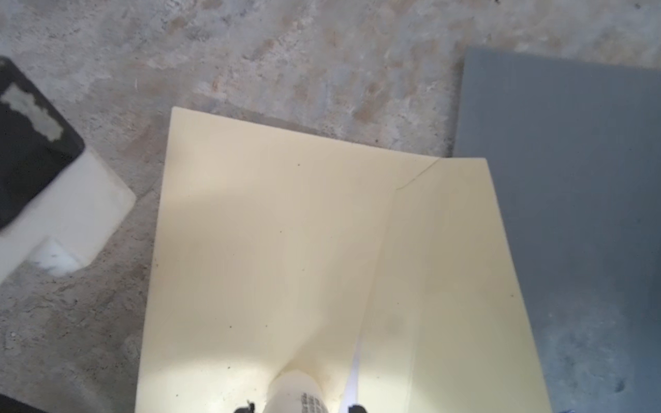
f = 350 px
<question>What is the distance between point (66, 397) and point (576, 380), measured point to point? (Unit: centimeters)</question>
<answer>21.1 centimeters</answer>
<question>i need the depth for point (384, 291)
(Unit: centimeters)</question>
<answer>14.4 centimeters</answer>
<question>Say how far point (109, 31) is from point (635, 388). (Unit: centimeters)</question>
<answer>25.8 centimeters</answer>
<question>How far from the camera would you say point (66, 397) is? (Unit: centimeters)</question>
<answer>13.2 centimeters</answer>
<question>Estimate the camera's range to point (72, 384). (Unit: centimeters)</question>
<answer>13.3 centimeters</answer>
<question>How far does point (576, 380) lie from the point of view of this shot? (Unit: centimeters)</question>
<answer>14.8 centimeters</answer>
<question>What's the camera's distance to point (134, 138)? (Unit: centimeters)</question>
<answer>14.3 centimeters</answer>
